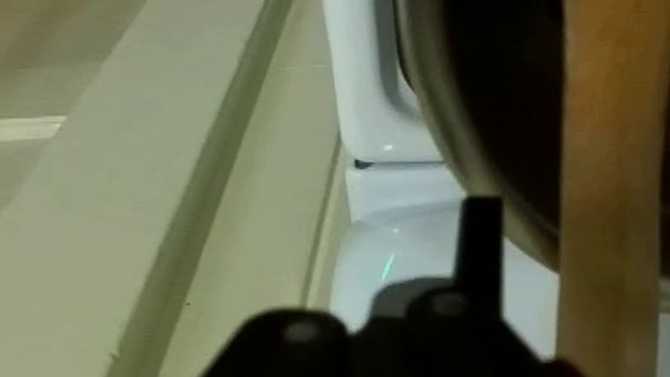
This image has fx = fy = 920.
**The surface at 610,189 — depth?
1: 151 mm 2: 244 mm**
1

**The surface at 603,86 — depth?
1: 142 mm 2: 71 mm 3: 282 mm 4: 561 mm**
1

**The surface at 461,150 — depth?
1: 172 mm 2: 591 mm 3: 319 mm 4: 93 mm**
1

**The surface at 106,111 — depth?
1: 566 mm 2: 1067 mm**
1

**The surface at 345,15 — depth?
1: 207 mm 2: 444 mm 3: 141 mm 4: 303 mm**
4

**The surface at 412,313 — depth?
1: 70 mm 2: 216 mm 3: 123 mm**
3

